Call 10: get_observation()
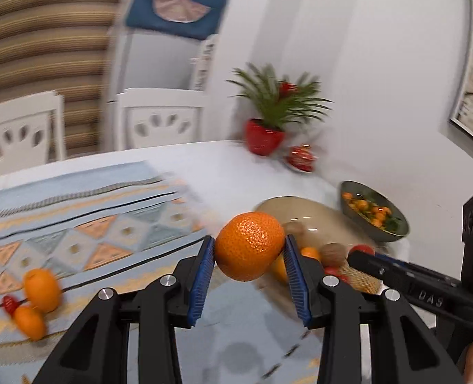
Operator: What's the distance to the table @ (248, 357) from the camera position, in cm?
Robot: 20.4cm.
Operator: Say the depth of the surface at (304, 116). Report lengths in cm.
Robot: 77.5cm.
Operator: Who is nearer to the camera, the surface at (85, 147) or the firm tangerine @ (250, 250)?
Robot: The firm tangerine @ (250, 250).
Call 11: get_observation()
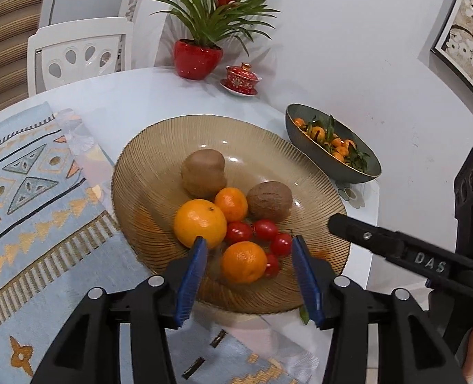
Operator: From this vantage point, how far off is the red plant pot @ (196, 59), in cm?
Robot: 51.6cm.
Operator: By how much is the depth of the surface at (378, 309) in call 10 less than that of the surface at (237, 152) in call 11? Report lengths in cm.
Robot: 26.1cm.
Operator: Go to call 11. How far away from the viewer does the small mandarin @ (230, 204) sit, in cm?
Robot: 24.5cm.
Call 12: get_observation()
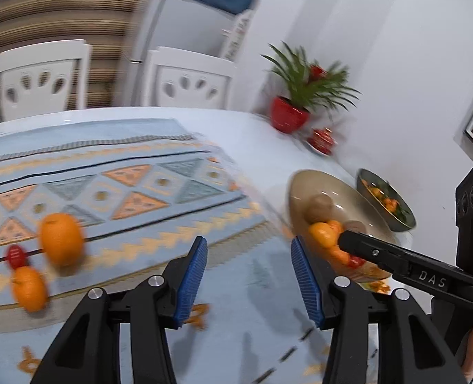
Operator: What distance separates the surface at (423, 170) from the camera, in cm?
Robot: 52.6cm.
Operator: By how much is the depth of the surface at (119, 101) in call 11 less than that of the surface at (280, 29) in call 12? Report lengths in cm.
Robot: 24.9cm.
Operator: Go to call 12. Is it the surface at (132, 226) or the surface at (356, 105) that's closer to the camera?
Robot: The surface at (132, 226).
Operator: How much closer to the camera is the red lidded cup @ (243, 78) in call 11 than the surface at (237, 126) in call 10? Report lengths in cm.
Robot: 30.6cm.
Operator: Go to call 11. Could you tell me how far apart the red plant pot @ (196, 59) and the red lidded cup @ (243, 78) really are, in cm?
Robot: 14.8cm.
